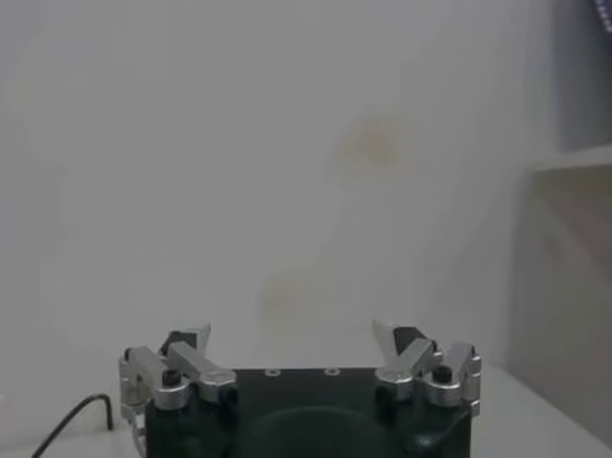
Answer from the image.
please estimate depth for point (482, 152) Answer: Roughly 53.7 cm from the viewpoint.
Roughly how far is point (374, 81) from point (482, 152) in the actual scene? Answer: Somewhere around 16.4 cm.
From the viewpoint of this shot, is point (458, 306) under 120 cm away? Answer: Yes
